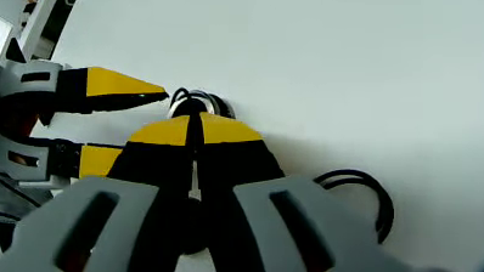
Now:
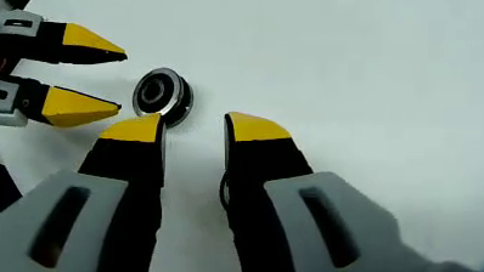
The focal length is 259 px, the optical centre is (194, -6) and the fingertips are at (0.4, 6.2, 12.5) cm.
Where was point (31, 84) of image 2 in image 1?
[61, 145]
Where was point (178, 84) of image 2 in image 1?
[212, 108]
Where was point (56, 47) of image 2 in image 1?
[81, 99]
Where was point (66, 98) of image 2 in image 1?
[101, 157]
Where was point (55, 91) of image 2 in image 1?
[88, 150]
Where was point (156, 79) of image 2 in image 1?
[187, 107]
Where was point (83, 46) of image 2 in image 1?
[110, 94]
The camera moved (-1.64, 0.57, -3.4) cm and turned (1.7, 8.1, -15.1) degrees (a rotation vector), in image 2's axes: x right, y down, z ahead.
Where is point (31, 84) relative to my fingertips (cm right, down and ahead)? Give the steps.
In image 1: (61, 145)
Lens distortion: too large to triangulate
Depth ≈ 13.5 cm
Right of the camera ≈ -10.5 cm
Down from the camera ≈ 5.8 cm
Offset = (right, down, depth) - fingertips = (-10.5, 5.8, 13.5) - (0.4, 6.2, 12.5) = (-10.9, -0.4, 1.0) cm
Is that point where the fingertips would close? no
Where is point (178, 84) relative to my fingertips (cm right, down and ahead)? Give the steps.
In image 1: (212, 108)
Lens distortion: small
Corrected for the turn = (212, 108) rotated by (-1.7, -8.1, 15.1) degrees = (144, 114)
Parallax in x = 144 - 178 = -34 px
Pixels from centre = 144 - 194 = -50 px
Depth = (focal length · move right - pixels from centre · move ahead) / parallax = (259 · (-1.64) - (-50) · (-3.4)) / (-34) = (-424.76 - 170) / (-34) = -594.76 / (-34) = 17.5 cm
Right of the camera ≈ -1.2 cm
Down from the camera ≈ 6.4 cm
Offset = (right, down, depth) - fingertips = (-1.2, 6.4, 17.5) - (0.4, 6.2, 12.5) = (-1.6, 0.2, 5.0) cm
Is that point where the fingertips would close? no
